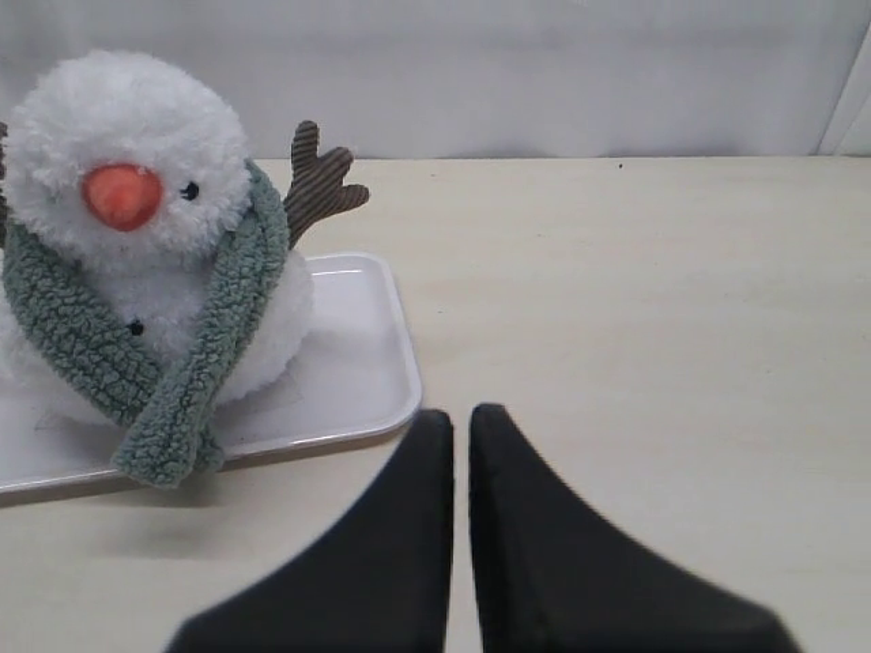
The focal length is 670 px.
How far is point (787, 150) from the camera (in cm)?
70.4
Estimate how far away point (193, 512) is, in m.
0.336
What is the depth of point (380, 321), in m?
0.464
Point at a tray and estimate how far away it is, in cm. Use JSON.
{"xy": [355, 369], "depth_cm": 42.1}
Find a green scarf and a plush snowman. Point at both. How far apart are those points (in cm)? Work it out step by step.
Green scarf: pixel (206, 369), depth ≈ 29.8 cm
Plush snowman: pixel (129, 163), depth ≈ 28.5 cm
Difference in the image plane ≈ 9.2 cm
Depth difference = 29.8 - 28.5 = 1.3 cm
Total distance = sqrt(difference in the image plane^2 + depth difference^2) = sqrt(9.2^2 + 1.3^2) = 9.3 cm
